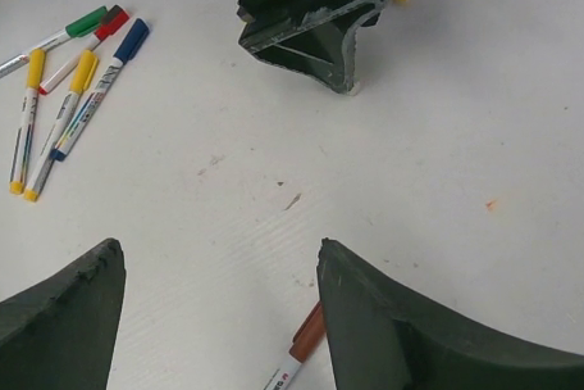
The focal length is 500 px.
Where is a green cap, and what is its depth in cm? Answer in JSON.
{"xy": [86, 25], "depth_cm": 45.1}
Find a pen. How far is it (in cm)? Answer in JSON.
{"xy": [128, 48], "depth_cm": 42.4}
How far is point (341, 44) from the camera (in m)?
0.285
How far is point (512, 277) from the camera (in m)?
0.275
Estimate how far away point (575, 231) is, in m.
0.273
